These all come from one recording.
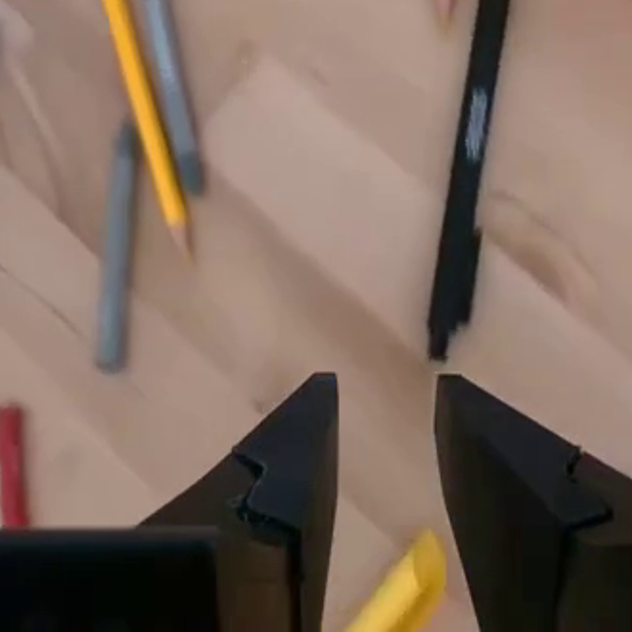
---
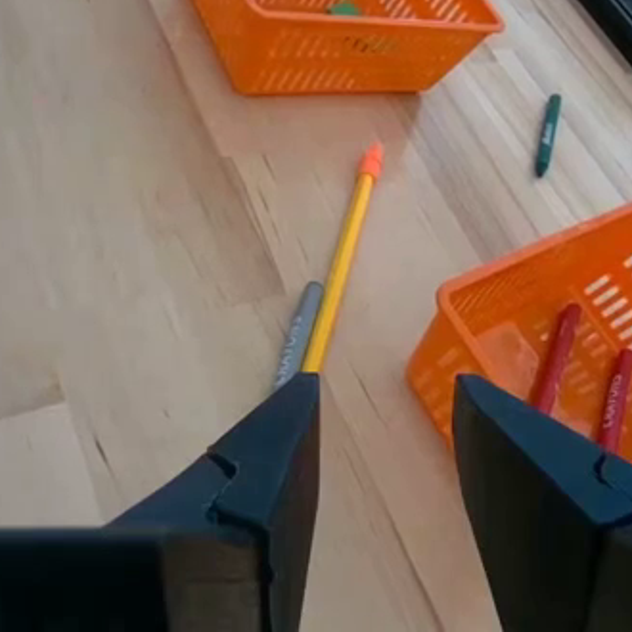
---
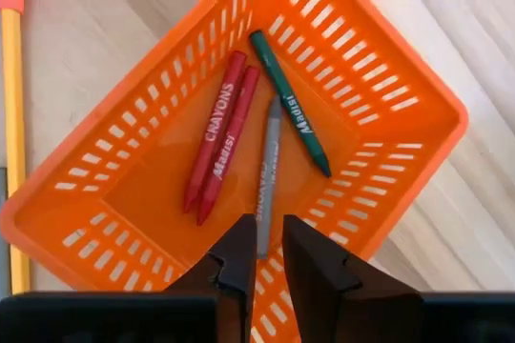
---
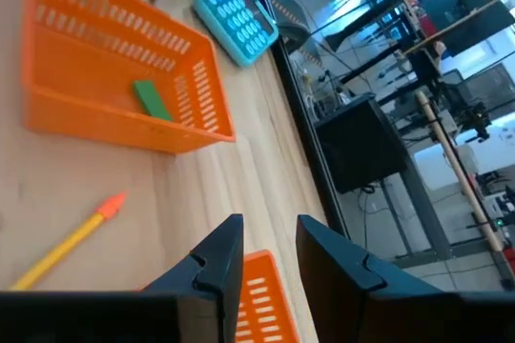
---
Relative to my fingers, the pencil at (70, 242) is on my left.
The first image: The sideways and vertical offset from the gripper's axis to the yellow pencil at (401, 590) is 9 mm to the right and 96 mm down.
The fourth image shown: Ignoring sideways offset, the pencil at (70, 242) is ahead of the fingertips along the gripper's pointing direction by 64 mm.
